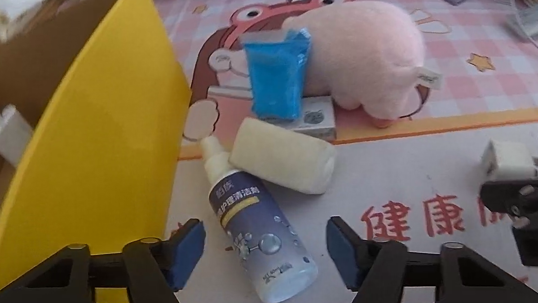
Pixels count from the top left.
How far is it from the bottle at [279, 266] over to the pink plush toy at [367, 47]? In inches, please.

5.3 inches.

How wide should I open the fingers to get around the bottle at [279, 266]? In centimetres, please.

3.1 centimetres.

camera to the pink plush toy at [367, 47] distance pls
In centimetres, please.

19.0 centimetres.

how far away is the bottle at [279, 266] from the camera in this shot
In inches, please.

5.8 inches.

